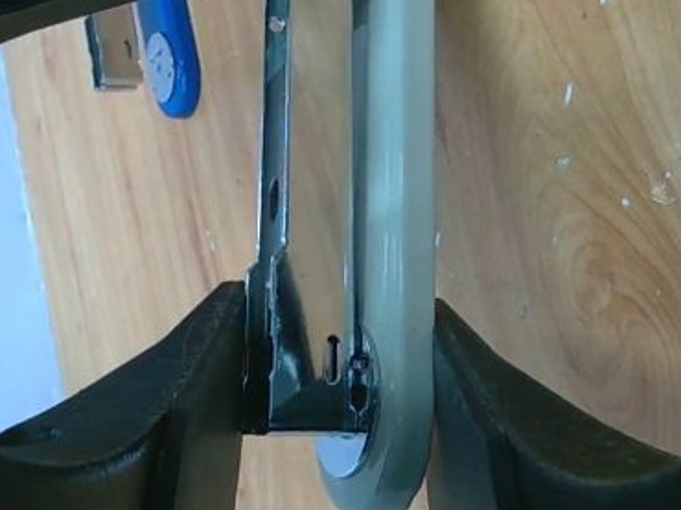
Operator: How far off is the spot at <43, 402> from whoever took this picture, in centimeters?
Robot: 59.2 cm
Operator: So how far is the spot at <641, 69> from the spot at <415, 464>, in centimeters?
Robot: 8.2 cm
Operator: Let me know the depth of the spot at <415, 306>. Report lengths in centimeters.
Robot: 12.5 cm
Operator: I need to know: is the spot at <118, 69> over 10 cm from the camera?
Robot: yep
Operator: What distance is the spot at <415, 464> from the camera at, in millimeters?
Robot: 122 mm
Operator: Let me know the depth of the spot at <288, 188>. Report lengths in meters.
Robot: 0.131 m
